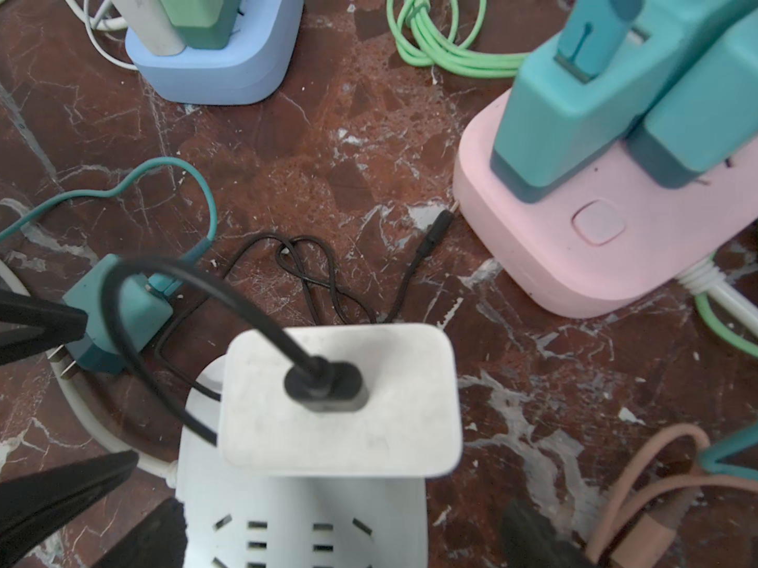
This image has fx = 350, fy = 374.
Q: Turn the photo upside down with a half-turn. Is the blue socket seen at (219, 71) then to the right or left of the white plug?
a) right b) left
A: a)
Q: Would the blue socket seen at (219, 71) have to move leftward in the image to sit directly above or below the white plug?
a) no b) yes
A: a)
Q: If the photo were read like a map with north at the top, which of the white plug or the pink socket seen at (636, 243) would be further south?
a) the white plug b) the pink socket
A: a)
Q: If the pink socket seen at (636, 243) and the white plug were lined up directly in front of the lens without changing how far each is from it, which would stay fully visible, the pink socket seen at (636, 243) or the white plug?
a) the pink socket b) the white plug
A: b)
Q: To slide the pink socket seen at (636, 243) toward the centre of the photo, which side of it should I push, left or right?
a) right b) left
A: a)
